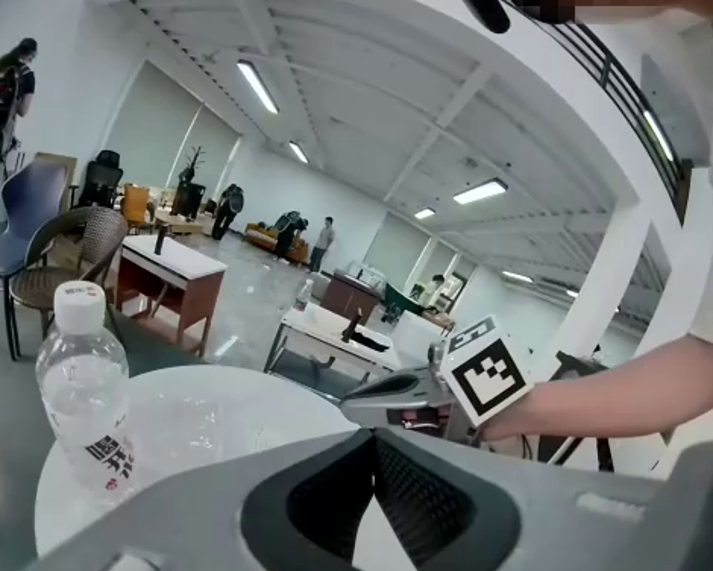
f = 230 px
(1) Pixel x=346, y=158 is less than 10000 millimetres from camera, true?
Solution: yes
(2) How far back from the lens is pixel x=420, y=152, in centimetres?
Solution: 285.9 centimetres
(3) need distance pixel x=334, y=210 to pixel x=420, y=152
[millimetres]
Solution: 2510 millimetres
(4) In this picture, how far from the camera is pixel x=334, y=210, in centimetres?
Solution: 498.8 centimetres
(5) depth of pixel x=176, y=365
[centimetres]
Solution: 109.7 centimetres
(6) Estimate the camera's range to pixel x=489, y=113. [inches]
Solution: 67.8 inches
